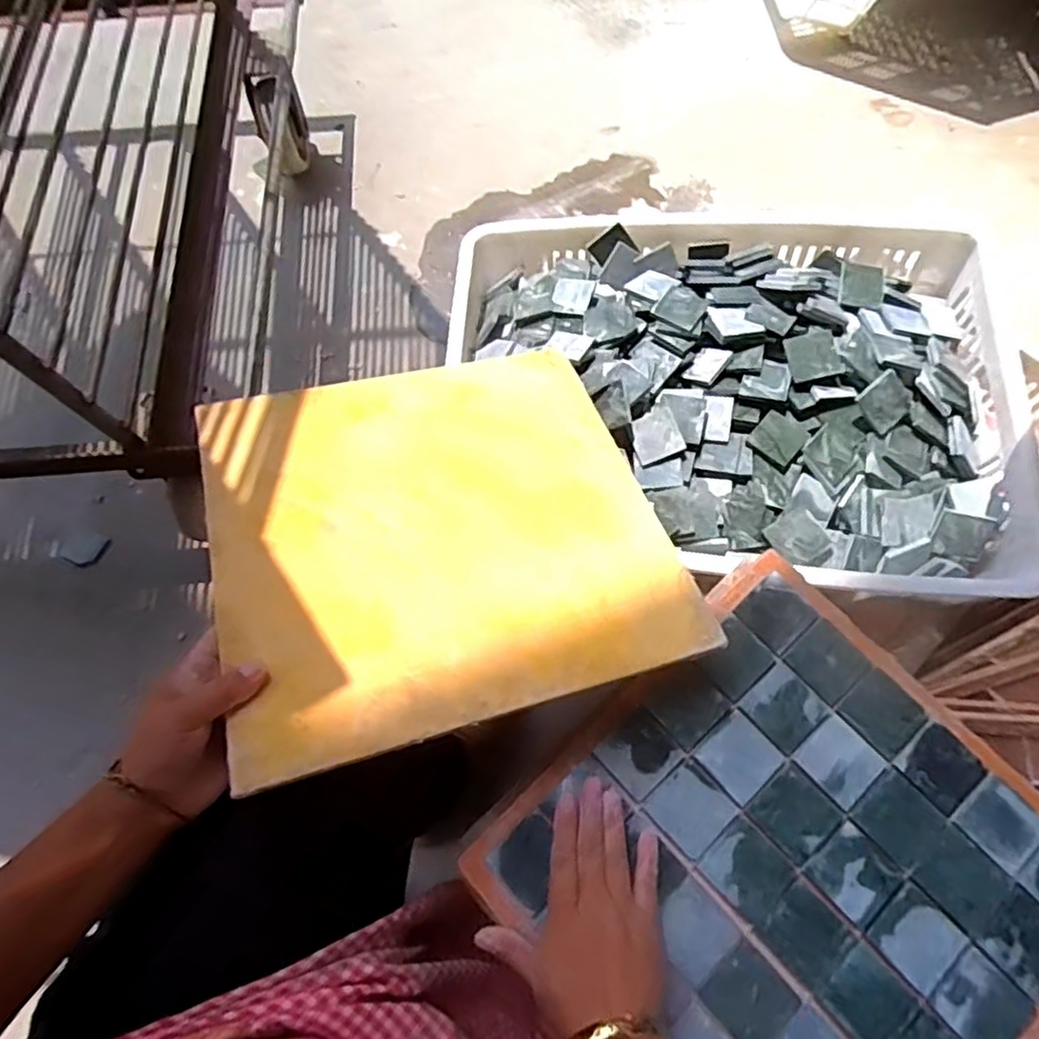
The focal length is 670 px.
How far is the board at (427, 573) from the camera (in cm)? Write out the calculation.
Edge pixels: (228, 781), (723, 630)
Real size ~ 39.4 cm
Size in the image = sqrt((723 - 228)**2 + (781 - 630)**2) = 518 px
Distance from the camera = focal length * real size / size in the image = 670 * 39.4 / 518 = 51.0 cm
